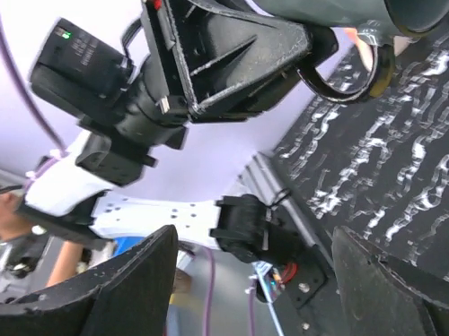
1. From fingertips to the dark mug, what's the distance? Give it in mm. Leave out the unit.
100
